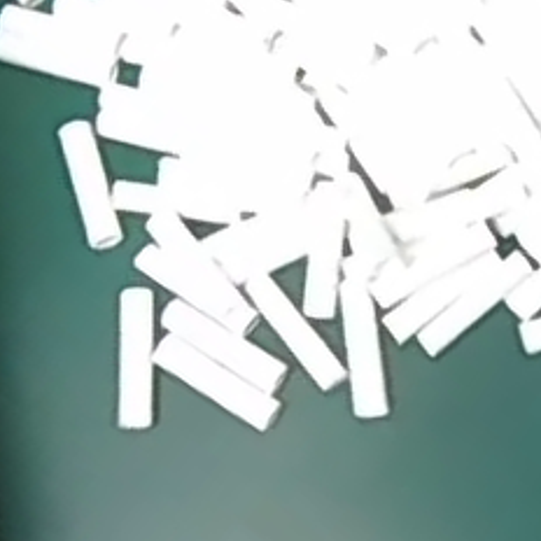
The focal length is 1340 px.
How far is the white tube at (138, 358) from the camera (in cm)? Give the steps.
Opposite edges: (136, 287), (136, 430)
True size ≈ 2.4 cm
Apparent size = 430 - 287 = 143 px
Distance = focal length × true size / apparent size = 1340 × 2.4 / 143 = 22.5 cm
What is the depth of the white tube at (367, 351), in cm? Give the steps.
Opposite edges: (353, 267), (372, 419)
True size ≈ 2.6 cm
Apparent size = √((372 - 353)² + (419 - 267)²) = 153 px
Distance = focal length × true size / apparent size = 1340 × 2.6 / 153 = 22.8 cm
